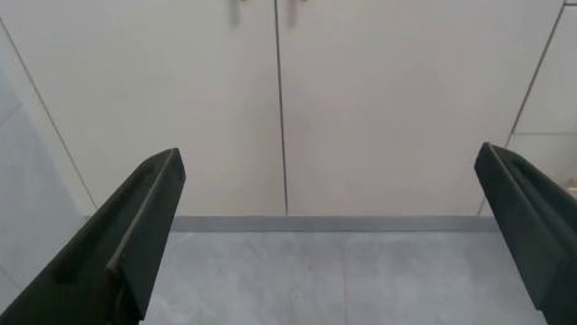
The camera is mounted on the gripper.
- camera depth of the spot at pixel (293, 127): 70 centimetres
- the spot at pixel (53, 31) camera distance: 59 centimetres
- measured depth of the spot at pixel (320, 274): 89 centimetres
